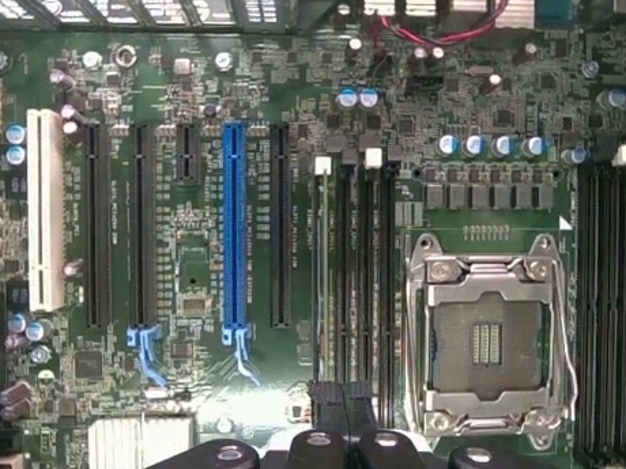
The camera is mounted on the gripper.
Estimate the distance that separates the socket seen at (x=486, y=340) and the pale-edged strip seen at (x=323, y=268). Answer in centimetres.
8.3
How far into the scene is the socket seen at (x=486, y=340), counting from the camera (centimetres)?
24.7
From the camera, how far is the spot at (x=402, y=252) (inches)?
9.7
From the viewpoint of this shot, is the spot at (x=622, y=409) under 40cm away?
Yes
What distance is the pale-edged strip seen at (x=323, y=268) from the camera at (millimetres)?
245
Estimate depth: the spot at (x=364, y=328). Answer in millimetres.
246
